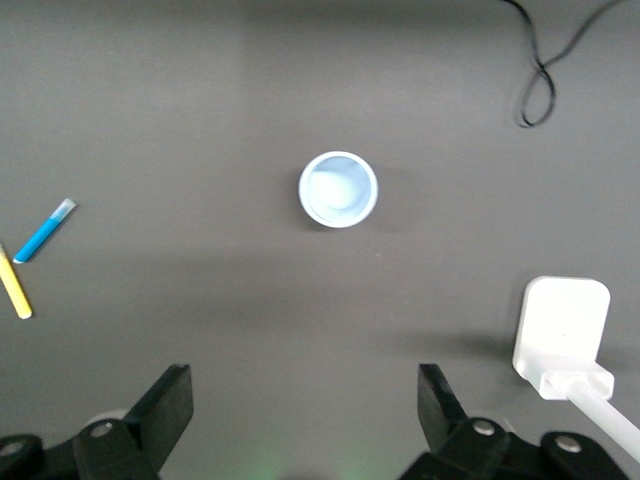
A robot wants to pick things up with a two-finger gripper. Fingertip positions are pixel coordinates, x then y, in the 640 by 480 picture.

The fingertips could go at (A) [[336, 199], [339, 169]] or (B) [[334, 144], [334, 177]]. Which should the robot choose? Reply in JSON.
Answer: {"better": "B", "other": "too_narrow"}

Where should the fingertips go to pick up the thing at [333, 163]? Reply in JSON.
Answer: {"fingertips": [[355, 148], [363, 220]]}

